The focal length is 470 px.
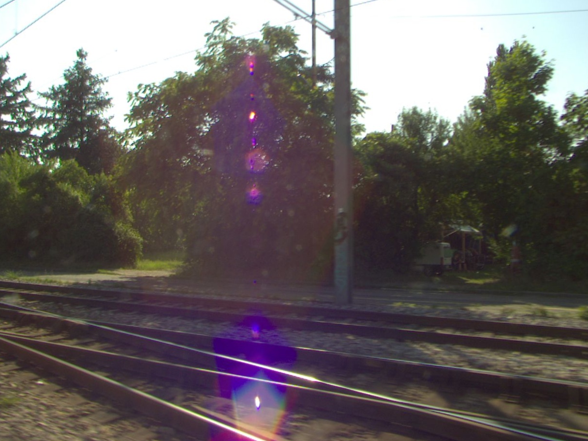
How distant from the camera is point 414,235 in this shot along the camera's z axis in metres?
20.3

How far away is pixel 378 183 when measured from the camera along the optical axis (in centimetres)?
1762

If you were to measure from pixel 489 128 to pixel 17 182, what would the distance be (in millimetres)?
26797

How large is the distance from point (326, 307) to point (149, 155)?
10341 millimetres

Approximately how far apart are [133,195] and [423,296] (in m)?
14.3

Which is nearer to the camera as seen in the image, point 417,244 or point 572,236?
point 572,236

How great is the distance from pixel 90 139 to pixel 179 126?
34.9m

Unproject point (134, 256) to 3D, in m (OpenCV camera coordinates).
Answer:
(-9.54, 2.02, 27.49)

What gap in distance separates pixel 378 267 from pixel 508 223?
16.8 feet

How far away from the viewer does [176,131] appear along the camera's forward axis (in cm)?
1758

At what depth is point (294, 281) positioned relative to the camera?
18.3 meters

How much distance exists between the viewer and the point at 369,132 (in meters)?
23.2

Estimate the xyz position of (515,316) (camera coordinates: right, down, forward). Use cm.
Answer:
(423, 179, 957)

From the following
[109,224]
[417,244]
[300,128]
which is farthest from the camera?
[109,224]

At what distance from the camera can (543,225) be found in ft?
56.5

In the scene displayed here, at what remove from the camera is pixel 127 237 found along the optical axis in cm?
2756

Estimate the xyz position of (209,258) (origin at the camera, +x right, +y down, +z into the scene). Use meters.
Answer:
(-4.08, 1.76, 22.33)

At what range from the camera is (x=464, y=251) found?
3193cm

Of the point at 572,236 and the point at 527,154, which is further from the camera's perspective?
the point at 527,154

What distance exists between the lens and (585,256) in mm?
17438

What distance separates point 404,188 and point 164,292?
1022 centimetres

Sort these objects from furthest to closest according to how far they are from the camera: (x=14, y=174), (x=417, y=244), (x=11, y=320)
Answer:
(x=14, y=174), (x=417, y=244), (x=11, y=320)

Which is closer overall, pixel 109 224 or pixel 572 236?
pixel 572 236
